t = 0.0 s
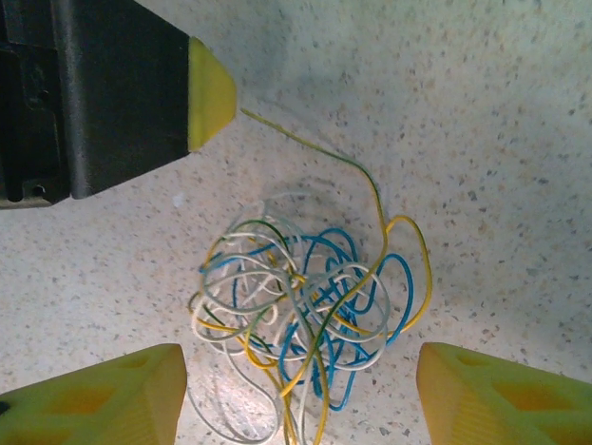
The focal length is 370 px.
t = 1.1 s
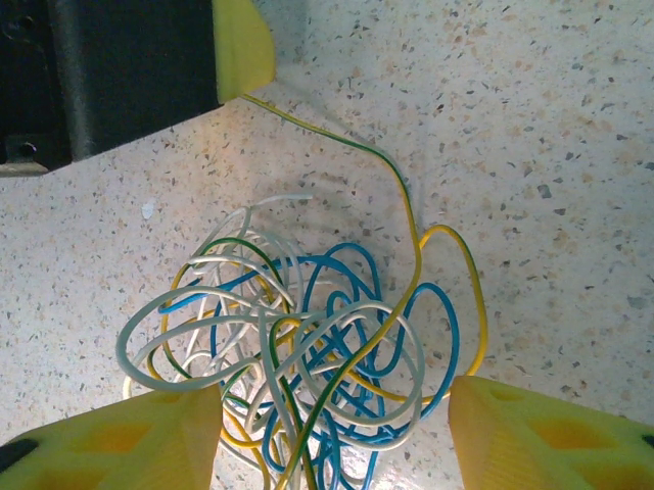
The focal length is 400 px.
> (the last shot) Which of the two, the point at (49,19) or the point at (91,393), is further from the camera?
The point at (91,393), it's more distant.
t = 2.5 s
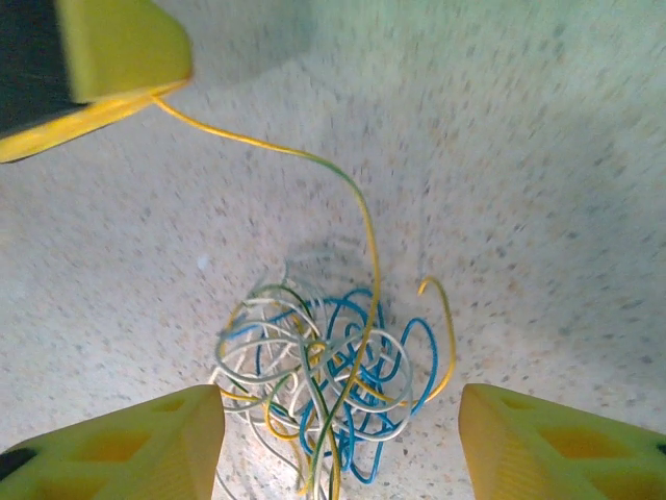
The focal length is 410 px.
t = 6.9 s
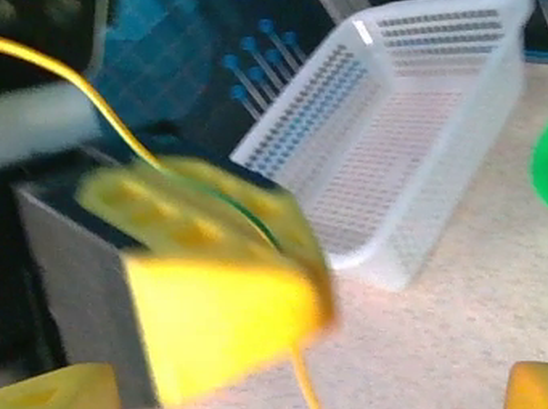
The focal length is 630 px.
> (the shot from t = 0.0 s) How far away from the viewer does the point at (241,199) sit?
Maybe 21.5 cm.
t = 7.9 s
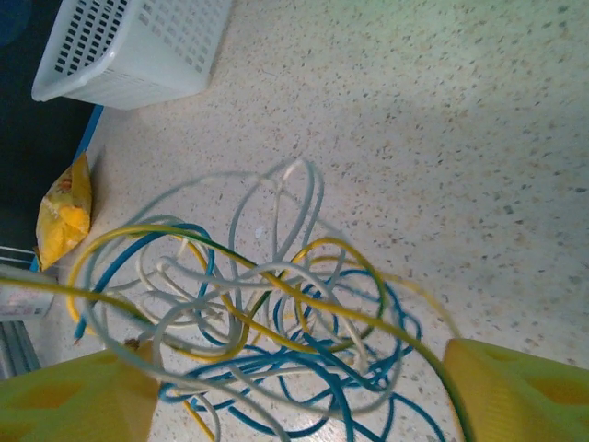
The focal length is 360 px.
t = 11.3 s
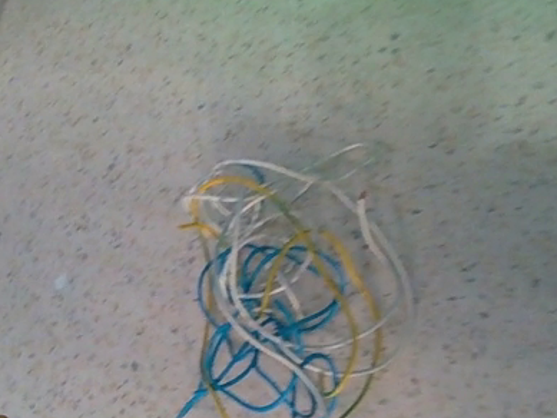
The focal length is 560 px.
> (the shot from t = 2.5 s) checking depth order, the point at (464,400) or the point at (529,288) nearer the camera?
The point at (464,400), by the look of it.
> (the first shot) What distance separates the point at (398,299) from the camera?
About 17.3 cm from the camera.
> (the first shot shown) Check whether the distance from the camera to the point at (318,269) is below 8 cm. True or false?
False
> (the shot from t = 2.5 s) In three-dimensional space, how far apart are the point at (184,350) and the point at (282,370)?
roughly 6.8 cm
